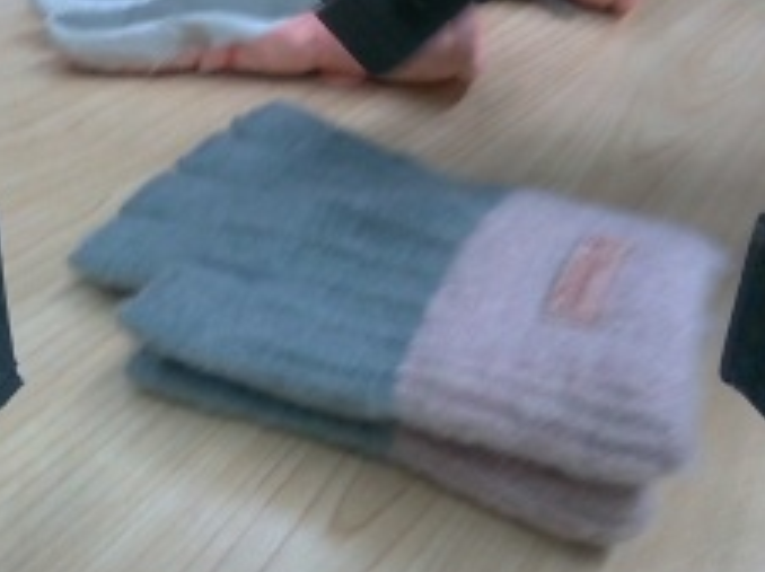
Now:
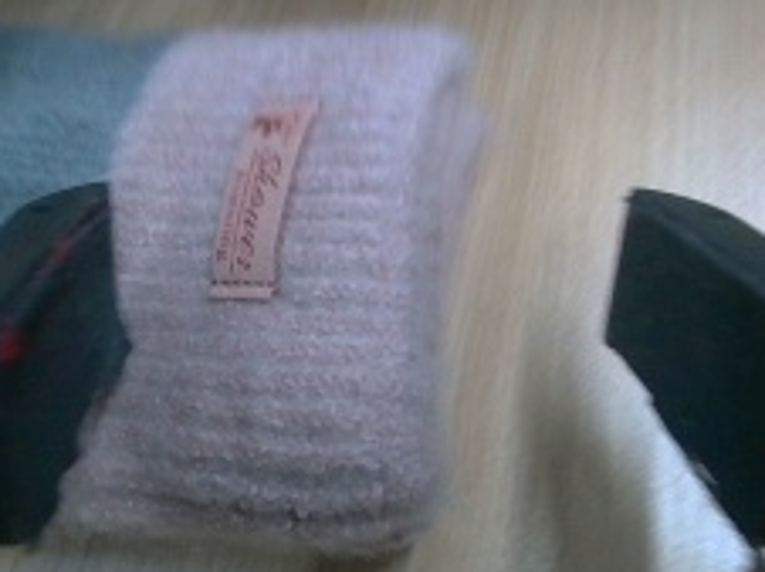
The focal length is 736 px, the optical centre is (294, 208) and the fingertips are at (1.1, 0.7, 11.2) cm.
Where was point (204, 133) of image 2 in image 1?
[546, 236]
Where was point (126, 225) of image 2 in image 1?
[484, 263]
